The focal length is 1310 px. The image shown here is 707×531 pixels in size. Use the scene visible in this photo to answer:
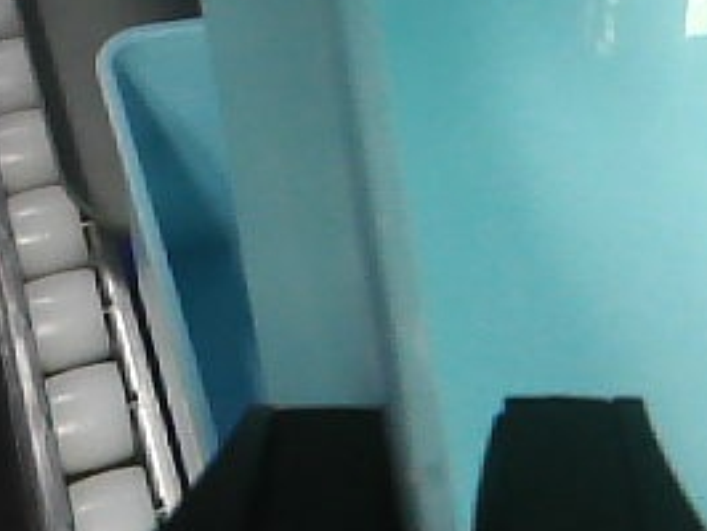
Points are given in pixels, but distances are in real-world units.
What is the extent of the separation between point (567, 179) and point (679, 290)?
0.028 m

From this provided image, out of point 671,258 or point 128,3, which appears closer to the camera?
point 671,258

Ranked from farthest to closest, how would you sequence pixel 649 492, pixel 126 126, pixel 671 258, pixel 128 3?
pixel 128 3 > pixel 126 126 > pixel 671 258 > pixel 649 492

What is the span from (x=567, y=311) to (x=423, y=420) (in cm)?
11.0

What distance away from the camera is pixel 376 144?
0.104 meters

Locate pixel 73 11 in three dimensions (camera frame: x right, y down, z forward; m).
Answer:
(-0.114, -0.103, 0.534)

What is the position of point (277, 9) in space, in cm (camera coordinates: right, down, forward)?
(-0.7, -2.4, 12.5)

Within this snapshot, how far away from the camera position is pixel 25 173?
0.481m

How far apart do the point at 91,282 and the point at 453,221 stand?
0.906 ft

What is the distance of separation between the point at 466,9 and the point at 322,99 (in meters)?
0.093

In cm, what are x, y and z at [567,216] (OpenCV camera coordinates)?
(3.4, -0.8, 20.6)

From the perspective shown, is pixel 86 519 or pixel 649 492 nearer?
pixel 649 492

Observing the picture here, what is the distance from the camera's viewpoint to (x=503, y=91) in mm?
202

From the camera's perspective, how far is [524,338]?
0.201m

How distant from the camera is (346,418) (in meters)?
0.105

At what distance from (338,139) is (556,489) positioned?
3.5cm

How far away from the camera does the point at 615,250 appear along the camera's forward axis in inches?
8.25

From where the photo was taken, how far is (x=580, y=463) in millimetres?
96

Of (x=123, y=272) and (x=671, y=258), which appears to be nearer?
(x=671, y=258)

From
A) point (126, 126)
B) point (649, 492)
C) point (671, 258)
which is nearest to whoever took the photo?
point (649, 492)

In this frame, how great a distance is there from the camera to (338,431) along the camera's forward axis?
103 mm

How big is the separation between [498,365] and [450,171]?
0.098ft

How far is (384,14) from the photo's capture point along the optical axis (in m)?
0.194
